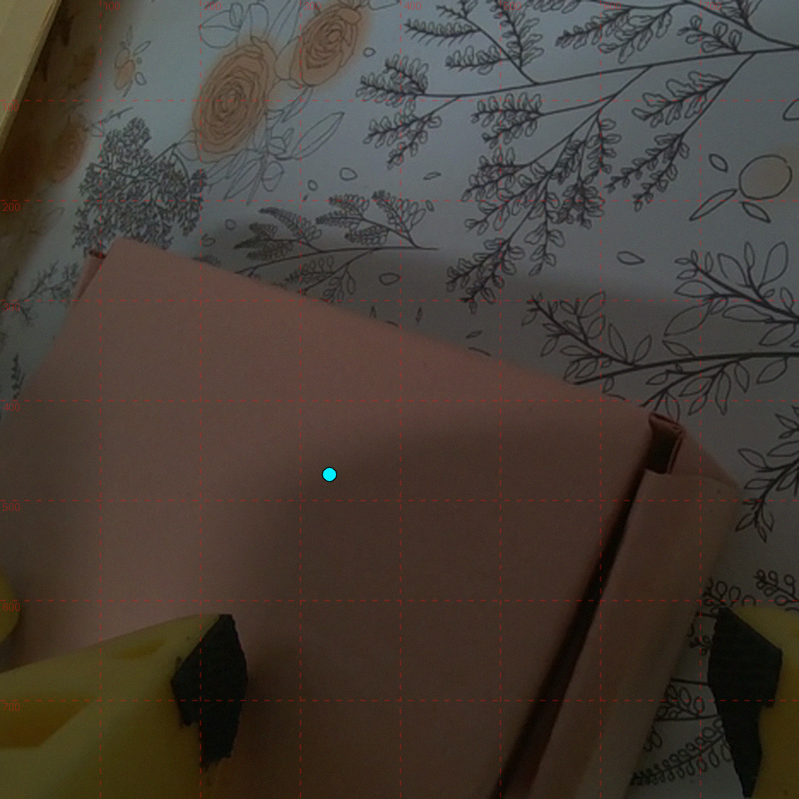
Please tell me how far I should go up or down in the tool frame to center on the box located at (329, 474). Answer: 15 millimeters up
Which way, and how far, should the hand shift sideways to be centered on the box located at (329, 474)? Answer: 23 millimeters to the left
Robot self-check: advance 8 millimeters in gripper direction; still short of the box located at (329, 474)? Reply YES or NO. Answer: YES
